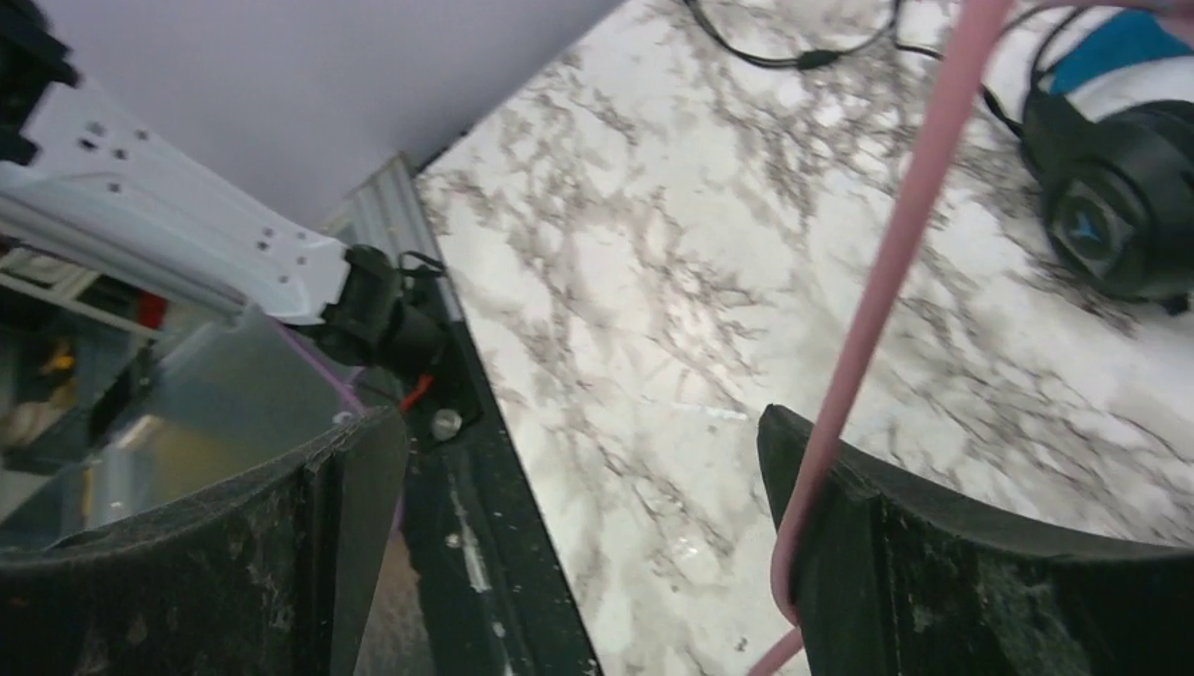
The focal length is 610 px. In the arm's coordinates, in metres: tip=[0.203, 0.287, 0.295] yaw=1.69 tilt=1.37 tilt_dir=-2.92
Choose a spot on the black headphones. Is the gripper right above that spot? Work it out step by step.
Black headphones: pixel (1108, 165)
Going straight down, the gripper lands at: (800, 557)
Error right in the picture ≈ 0.189 m
Error up in the picture ≈ 0.158 m
Picture right, in the arm's axes = (cos(yaw), sin(yaw)) = (cos(1.69), sin(1.69)) = (-0.119, 0.993)
Picture up, in the arm's axes = (-sin(yaw), cos(yaw)) = (-0.993, -0.119)
Move = error right × picture right + error up × picture up = 0.189 × (-0.119, 0.993) + 0.158 × (-0.993, -0.119) = (-0.179, 0.169) m
New position = tip + move = (0.203, 0.287) + (-0.179, 0.169) = (0.024, 0.456) m
Distance to move = √((-0.179)² + 0.169²) = 0.246 m
Lined up (within 0.02 m)? 0.246 ≥ 0.02, so no
